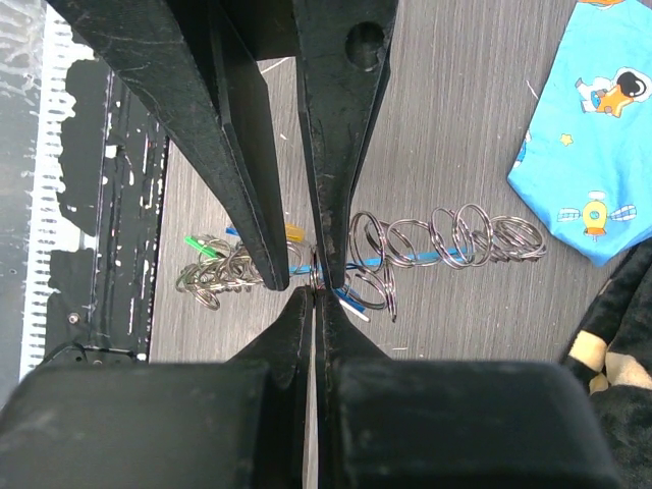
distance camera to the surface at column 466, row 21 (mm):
418
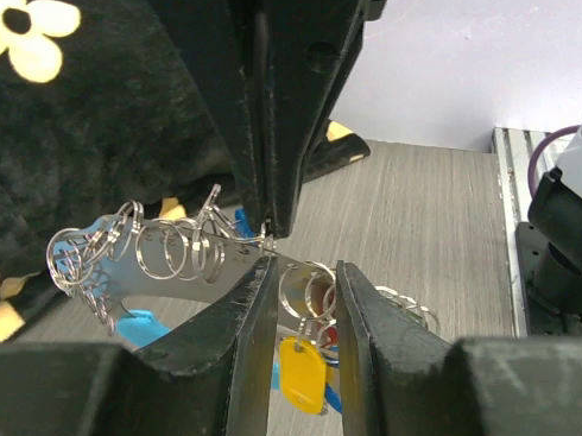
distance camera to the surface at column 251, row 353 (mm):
90
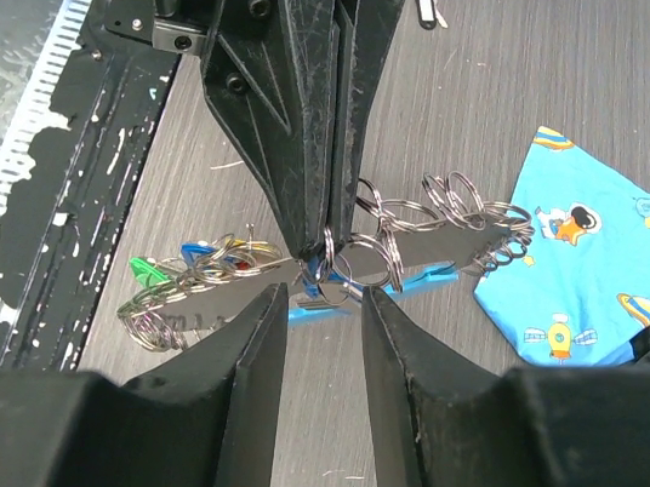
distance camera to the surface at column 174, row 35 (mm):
167
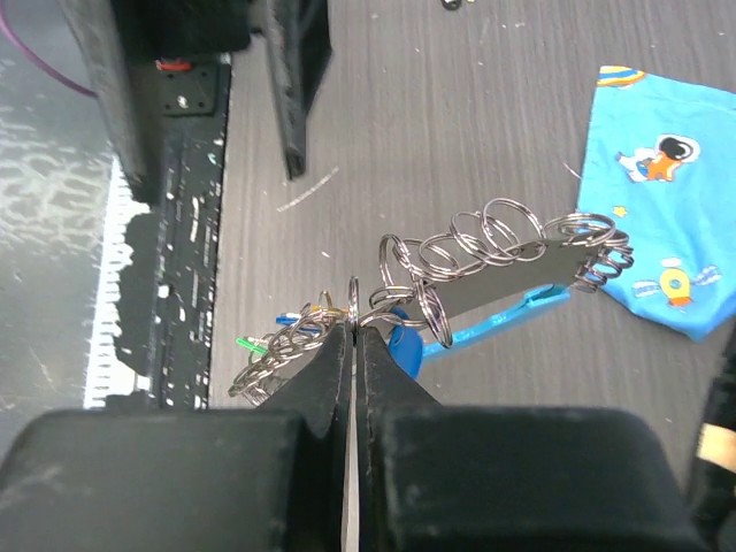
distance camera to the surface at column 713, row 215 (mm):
413
